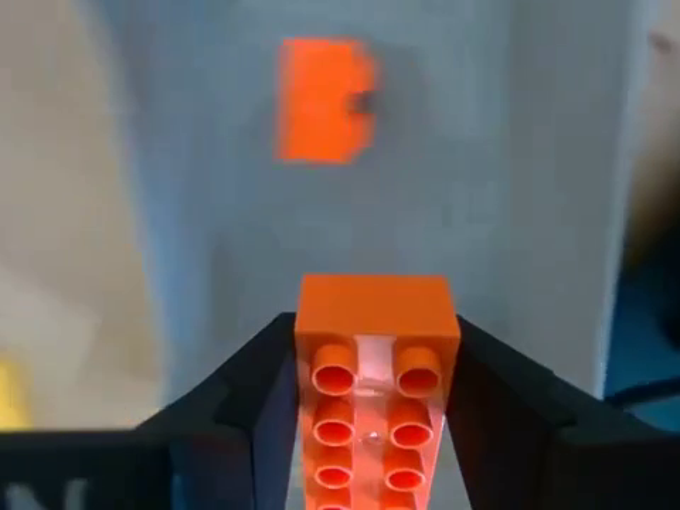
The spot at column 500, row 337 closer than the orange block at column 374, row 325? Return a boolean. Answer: False
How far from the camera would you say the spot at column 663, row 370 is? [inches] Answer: Depth: 7.6 inches.
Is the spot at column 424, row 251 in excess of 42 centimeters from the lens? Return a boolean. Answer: False
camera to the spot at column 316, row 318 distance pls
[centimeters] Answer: It's roughly 8.6 centimeters from the lens.
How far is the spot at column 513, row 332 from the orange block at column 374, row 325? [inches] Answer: Straight line: 5.2 inches.
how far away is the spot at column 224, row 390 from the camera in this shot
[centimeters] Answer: Approximately 6.5 centimeters.
